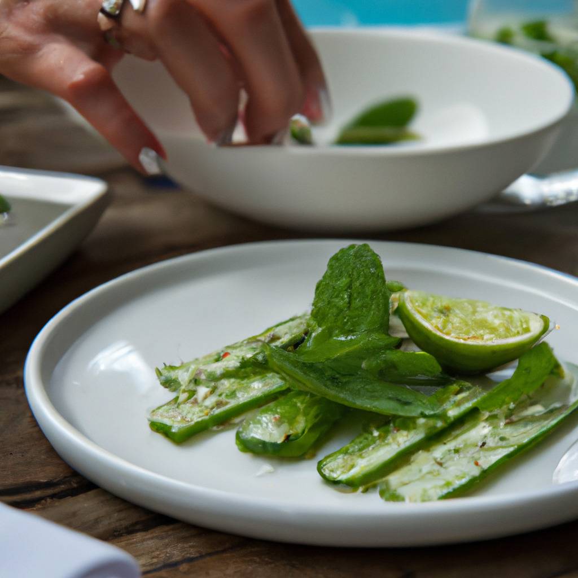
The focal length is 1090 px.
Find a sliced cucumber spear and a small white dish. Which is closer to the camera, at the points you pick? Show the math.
Sliced cucumber spear: at (421, 429), depth ≈ 33.9 cm
Small white dish: at (374, 182), depth ≈ 45.8 cm
Depths: 33.9 < 45.8
Closer: sliced cucumber spear
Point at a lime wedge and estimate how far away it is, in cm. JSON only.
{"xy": [468, 331], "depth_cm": 37.5}
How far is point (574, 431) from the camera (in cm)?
34.6
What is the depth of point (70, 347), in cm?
39.5
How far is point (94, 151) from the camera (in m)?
0.644
